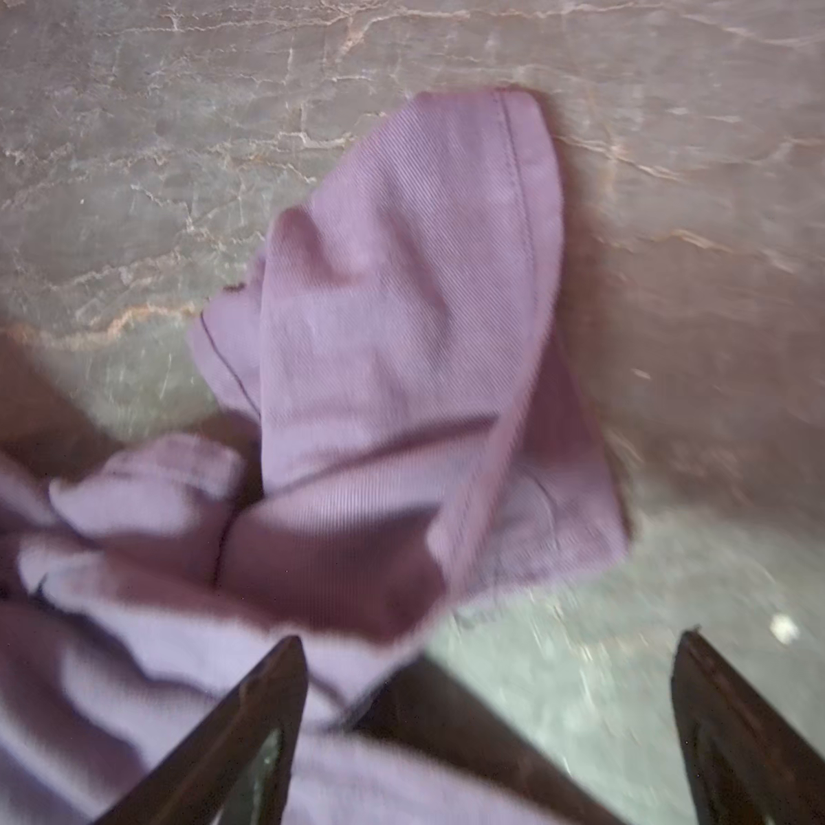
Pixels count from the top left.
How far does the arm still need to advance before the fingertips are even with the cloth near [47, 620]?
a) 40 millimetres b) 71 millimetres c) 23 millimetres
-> b) 71 millimetres
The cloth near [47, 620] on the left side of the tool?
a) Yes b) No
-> a) Yes
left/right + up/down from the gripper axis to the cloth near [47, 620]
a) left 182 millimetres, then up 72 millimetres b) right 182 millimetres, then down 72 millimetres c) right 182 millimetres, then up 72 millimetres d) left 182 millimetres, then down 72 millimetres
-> d) left 182 millimetres, then down 72 millimetres
